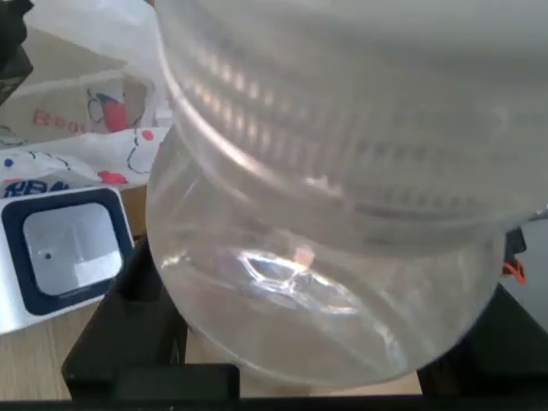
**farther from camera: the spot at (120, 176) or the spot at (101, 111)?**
The spot at (101, 111).

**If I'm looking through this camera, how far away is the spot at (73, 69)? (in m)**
About 0.380m.

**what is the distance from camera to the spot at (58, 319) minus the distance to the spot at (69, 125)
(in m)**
About -0.049m.

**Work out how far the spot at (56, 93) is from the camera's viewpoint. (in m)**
About 0.359m.

